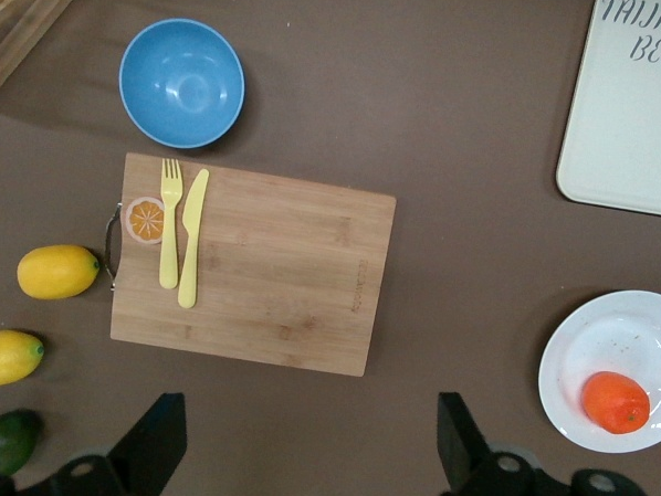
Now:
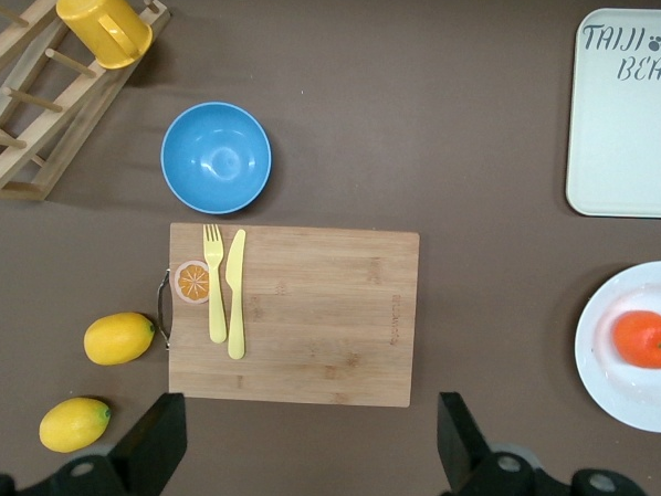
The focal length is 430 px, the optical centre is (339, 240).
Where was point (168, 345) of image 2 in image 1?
[113, 285]
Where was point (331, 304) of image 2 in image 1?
[293, 261]
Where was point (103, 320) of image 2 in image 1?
[41, 250]
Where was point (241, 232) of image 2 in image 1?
[204, 172]
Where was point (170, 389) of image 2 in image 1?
[112, 331]
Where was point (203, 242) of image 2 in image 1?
[161, 178]
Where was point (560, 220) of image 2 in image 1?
[546, 202]
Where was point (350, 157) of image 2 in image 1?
[333, 105]
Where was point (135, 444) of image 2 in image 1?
on the gripper
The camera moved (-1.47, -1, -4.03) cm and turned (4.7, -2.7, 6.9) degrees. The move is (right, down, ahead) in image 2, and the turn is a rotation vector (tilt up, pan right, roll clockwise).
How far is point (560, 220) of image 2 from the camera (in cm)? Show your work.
Same point in image 1: (546, 202)
Lens distortion: small
With the camera's turn undone = (546, 202) rotated by (-4.7, 2.7, -6.9) degrees = (566, 211)
Parallax in y = 211 - 220 = -9 px, too small to triangulate
Estimated depth ≈ 57.3 cm
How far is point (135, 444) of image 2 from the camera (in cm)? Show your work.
Same point in image 1: it moves with the camera, so can't triangulate
Estimated depth ≈ 11.6 cm
